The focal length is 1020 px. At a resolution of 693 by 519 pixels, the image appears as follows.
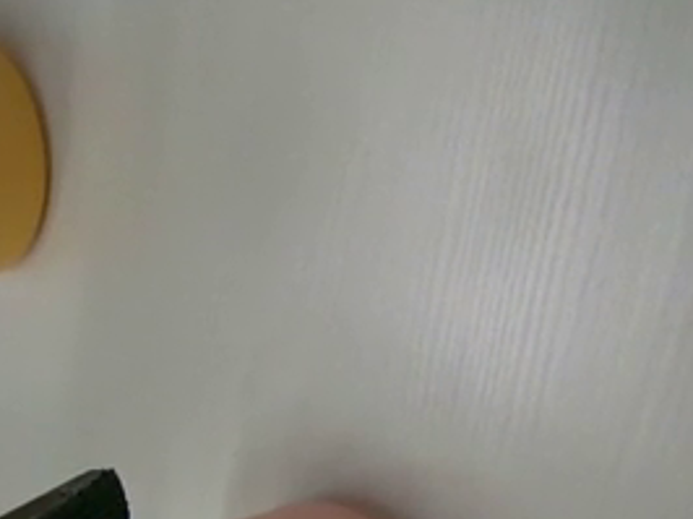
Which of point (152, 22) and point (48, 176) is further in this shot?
point (48, 176)

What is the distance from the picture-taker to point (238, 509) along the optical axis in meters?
0.412

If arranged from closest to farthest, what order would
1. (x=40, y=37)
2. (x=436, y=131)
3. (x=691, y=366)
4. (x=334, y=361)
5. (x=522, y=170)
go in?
(x=691, y=366)
(x=522, y=170)
(x=436, y=131)
(x=334, y=361)
(x=40, y=37)

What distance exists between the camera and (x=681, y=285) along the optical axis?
27.1 centimetres

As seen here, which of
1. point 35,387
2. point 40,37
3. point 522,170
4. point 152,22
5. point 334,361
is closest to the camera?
point 522,170

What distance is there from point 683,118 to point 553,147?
4.1cm

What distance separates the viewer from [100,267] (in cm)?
45.7

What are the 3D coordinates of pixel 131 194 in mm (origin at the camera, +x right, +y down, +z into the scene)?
(-87, -26, 435)

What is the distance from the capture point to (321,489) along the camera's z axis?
37.6 cm

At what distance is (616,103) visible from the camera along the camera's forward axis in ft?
0.916

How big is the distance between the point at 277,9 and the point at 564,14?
11.6cm

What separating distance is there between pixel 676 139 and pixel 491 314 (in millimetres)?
80

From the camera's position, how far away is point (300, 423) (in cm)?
38.0

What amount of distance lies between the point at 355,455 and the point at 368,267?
6.8 centimetres

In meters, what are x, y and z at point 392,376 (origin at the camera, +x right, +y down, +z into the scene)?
(0.016, 0.040, 0.347)

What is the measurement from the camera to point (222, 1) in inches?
15.13

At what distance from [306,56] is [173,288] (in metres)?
0.118

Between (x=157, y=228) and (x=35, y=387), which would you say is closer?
(x=157, y=228)

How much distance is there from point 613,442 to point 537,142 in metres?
0.090

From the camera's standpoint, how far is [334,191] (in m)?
0.356

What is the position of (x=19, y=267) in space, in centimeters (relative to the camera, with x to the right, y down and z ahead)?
(-15.4, 0.5, 50.2)

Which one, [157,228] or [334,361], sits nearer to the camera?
[334,361]

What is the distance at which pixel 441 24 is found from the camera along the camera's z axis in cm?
31.8
